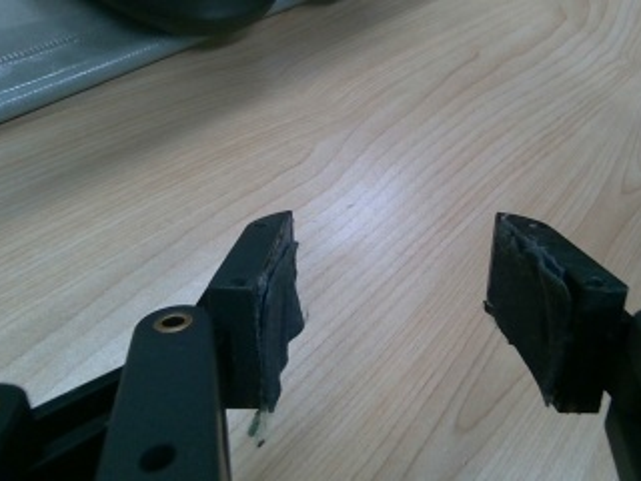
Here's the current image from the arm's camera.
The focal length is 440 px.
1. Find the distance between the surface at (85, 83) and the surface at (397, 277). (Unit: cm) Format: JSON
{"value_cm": 16.1}
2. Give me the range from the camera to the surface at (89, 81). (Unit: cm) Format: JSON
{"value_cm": 19.8}
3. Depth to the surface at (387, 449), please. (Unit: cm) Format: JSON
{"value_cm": 14.9}
